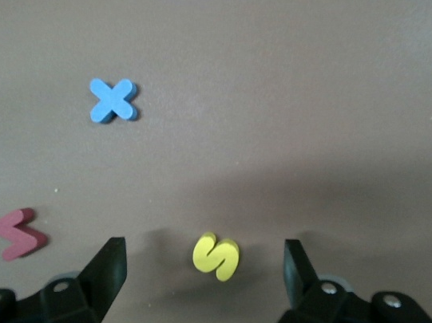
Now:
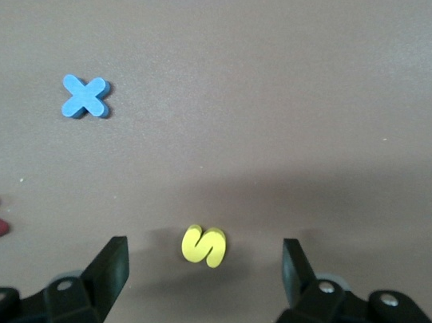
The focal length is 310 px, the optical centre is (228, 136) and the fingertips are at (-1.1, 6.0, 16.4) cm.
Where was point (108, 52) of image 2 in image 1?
[132, 52]
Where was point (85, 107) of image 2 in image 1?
[113, 110]
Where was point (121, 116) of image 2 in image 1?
[150, 117]
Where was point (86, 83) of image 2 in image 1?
[113, 86]
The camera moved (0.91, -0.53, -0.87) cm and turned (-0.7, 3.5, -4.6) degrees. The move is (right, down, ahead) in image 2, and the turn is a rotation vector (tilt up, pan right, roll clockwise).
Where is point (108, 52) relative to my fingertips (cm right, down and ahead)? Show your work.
Match in image 1: (132, 52)
Lens distortion: small
Without the rotation = (132, 52) rotated by (0.7, -3.5, 4.6) degrees = (118, 38)
Disparity in y = 38 - 52 = -14 px
Pixels from centre = 38 - 136 = -98 px
Depth = (focal length × move down - pixels from centre × move ahead) / disparity = (310 × (-0.53) - (-98) × (-0.87)) / (-14) = (-164.3 - 85.26) / (-14) = -249.56 / (-14) = 17.8 cm
Right of the camera = (x - centre x) × depth / focal length = (108 - 228) × 17.8 / 310 = -6.9 cm
Down from the camera = (y - centre y) × depth / focal length = (52 - 136) × 17.8 / 310 = -4.8 cm
Offset = (right, down, depth) - fingertips = (-6.9, -4.8, 17.8) - (-1.1, 6.0, 16.4) = (-5.8, -10.8, 1.4) cm
Would closing now pinch that exact spot? no
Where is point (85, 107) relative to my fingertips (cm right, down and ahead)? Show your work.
Match in image 1: (113, 110)
Lens distortion: small
Without the rotation = (113, 110) rotated by (0.7, -3.5, 4.6) degrees = (93, 95)
Disparity in y = 95 - 107 = -12 px
Pixels from centre = 95 - 136 = -41 px
Depth = (focal length × move down - pixels from centre × move ahead) / disparity = (310 × (-0.53) - (-41) × (-0.87)) / (-12) = (-164.3 - 35.67) / (-12) = -199.97 / (-12) = 16.7 cm
Right of the camera = (x - centre x) × depth / focal length = (85 - 228) × 16.7 / 310 = -7.7 cm
Down from the camera = (y - centre y) × depth / focal length = (107 - 136) × 16.7 / 310 = -1.6 cm
Offset = (right, down, depth) - fingertips = (-7.7, -1.6, 16.7) - (-1.1, 6.0, 16.4) = (-6.6, -7.6, 0.3) cm
Would closing now pinch that exact spot? no
